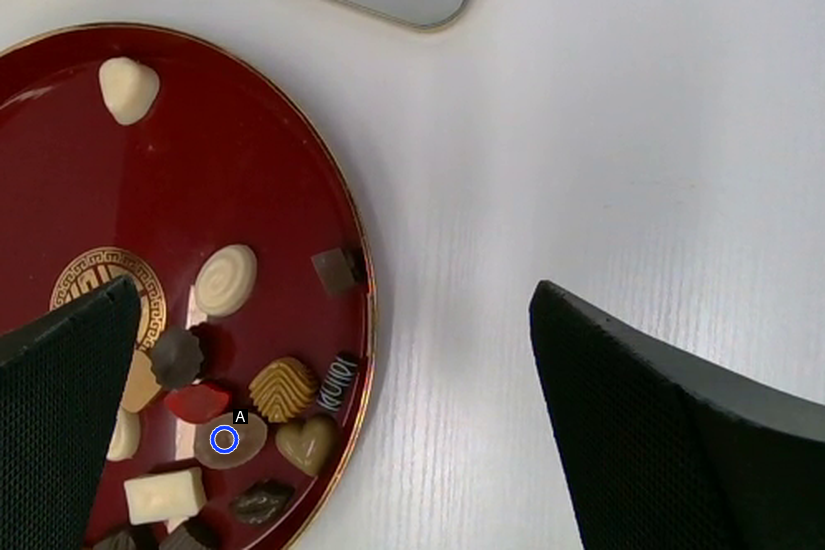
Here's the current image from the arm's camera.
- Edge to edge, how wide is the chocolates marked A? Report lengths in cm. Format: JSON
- {"estimate_cm": 3.4}
